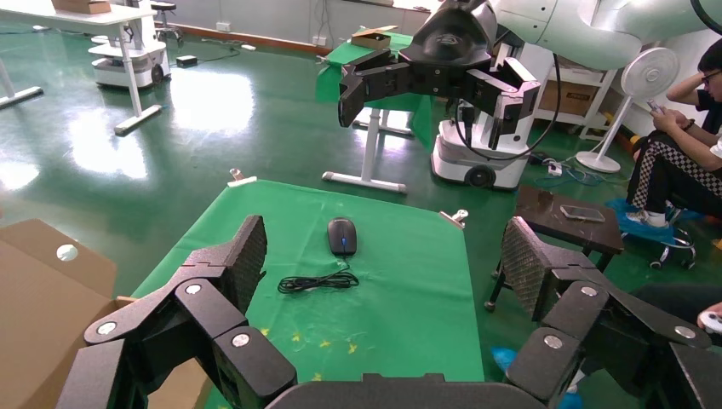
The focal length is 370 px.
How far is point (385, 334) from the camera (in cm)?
57.8
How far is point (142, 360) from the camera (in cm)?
9.4
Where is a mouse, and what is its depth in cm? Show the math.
Pixel: (341, 229)
Edge pixels: (329, 236), (356, 236)
Size in pixels = 356 - 329 = 27 px
True size ≈ 5.5 cm
Distance from the camera = focal length × true size / size in pixels = 370 × 5.5 / 27 = 75.4 cm
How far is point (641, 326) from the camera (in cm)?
9.5
